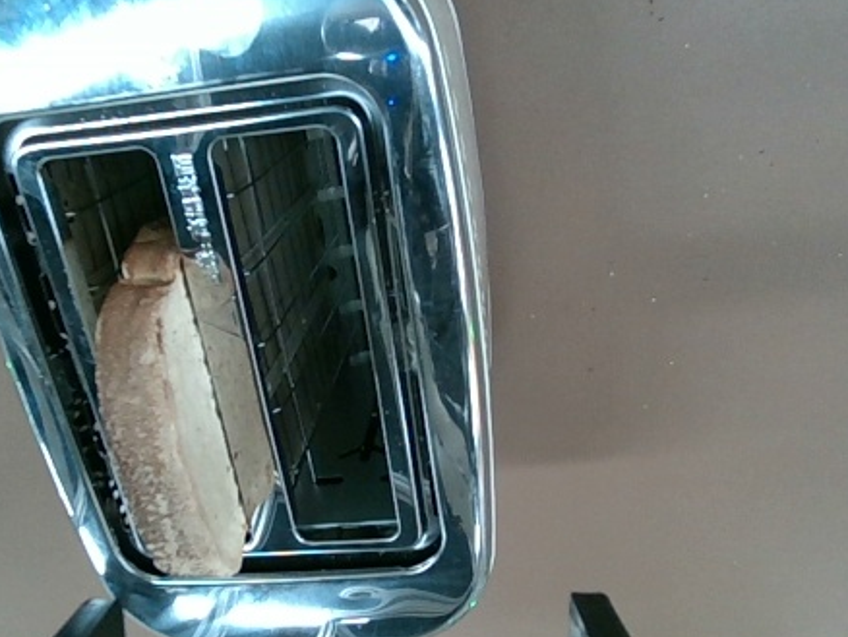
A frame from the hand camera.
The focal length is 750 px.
(1) Which side border of the image, right or left, has more space between it and the toaster?
A: right
B: left
Solution: A: right
(2) One statement says the toaster is right of the image centre; another says it is left. Which should be rejected, the first or the second?
A: the second
B: the first
Solution: B: the first
